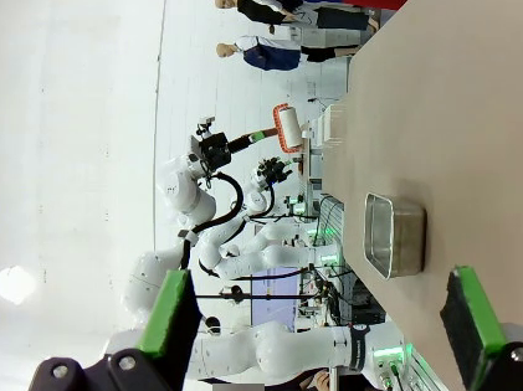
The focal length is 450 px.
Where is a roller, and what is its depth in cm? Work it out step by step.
Location: (290, 132)
Endpoints: (283, 105), (293, 152)
Span in pixels = √((293 - 283)² + (152 - 105)²) = 48 px
Actual span ≈ 12.8 cm
Depth = focal length · actual span / span in pixels = 450 · 12.8 / 48 = 120.0 cm
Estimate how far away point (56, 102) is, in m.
4.060
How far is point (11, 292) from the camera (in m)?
3.784
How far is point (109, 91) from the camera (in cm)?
423.5
